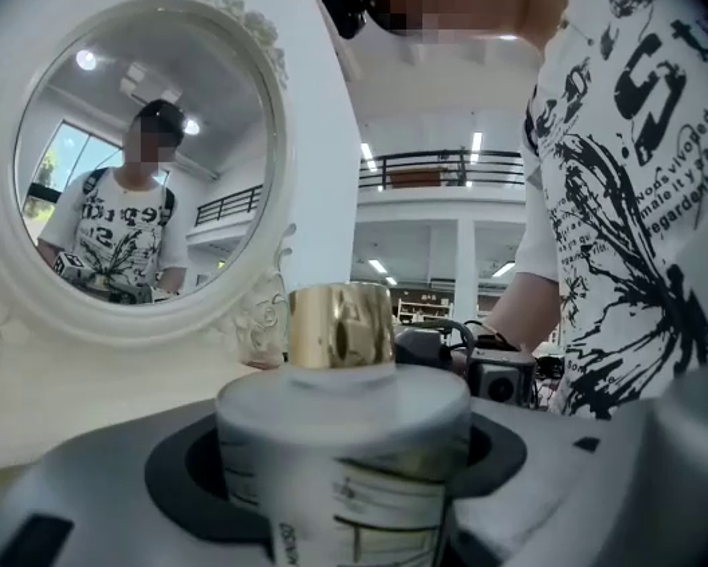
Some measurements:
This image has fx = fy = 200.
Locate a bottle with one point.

(x=345, y=448)

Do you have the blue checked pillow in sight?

no

